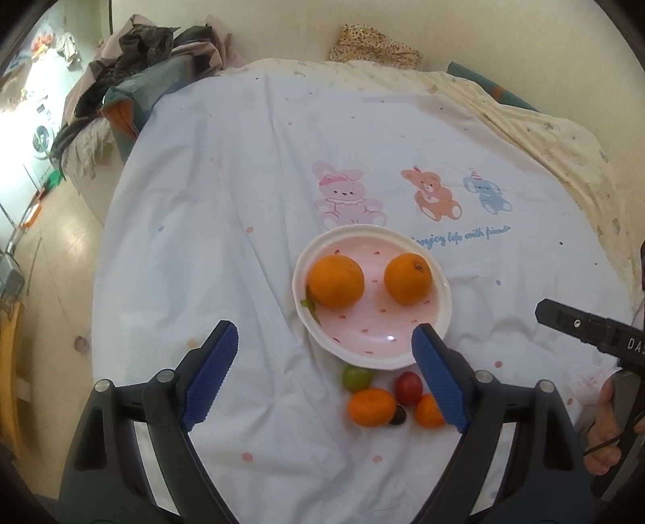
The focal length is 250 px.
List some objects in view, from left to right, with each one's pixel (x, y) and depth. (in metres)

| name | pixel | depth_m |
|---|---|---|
| orange fruit | [335, 281] | 0.257 |
| green round fruit | [355, 379] | 0.224 |
| orange fruit | [370, 407] | 0.197 |
| pink bowl | [375, 333] | 0.279 |
| black round object | [400, 417] | 0.211 |
| orange fruit | [408, 277] | 0.274 |
| red round fruit | [408, 388] | 0.224 |
| orange fruit | [427, 413] | 0.201 |

